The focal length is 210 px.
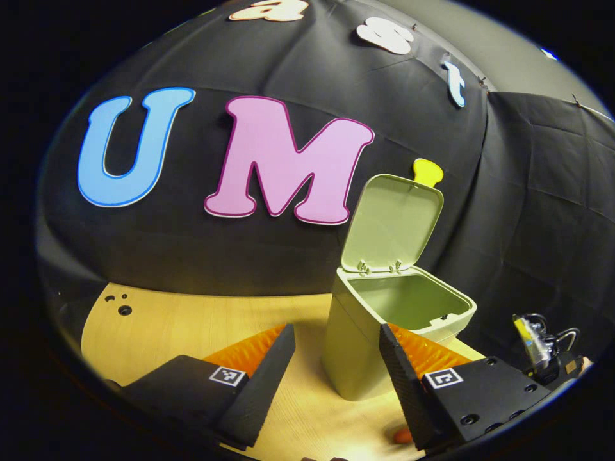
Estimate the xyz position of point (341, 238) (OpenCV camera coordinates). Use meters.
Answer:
(0.093, 0.025, 0.565)

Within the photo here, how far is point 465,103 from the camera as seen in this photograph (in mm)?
473

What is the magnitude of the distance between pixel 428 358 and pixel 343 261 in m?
0.27

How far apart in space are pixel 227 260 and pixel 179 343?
287 mm

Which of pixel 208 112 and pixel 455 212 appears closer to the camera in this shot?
pixel 208 112

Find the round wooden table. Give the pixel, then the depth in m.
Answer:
(182,333), 0.395 m

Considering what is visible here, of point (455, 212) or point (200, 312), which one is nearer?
point (200, 312)

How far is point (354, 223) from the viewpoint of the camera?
315 mm

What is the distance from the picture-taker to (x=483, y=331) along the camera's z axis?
0.54 m

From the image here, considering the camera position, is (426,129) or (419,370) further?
(426,129)

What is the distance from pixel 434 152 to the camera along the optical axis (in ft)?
1.73

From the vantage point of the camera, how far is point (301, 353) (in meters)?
0.42

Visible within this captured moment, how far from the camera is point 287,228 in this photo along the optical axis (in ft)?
1.66

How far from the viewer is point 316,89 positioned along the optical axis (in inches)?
14.62

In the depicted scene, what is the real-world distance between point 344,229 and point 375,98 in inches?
16.56

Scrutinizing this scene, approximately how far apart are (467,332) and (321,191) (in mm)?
949

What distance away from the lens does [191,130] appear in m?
0.34

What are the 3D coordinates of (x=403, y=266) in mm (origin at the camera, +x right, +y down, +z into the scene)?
(200, 86, 389)

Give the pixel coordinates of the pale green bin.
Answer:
(375, 333)
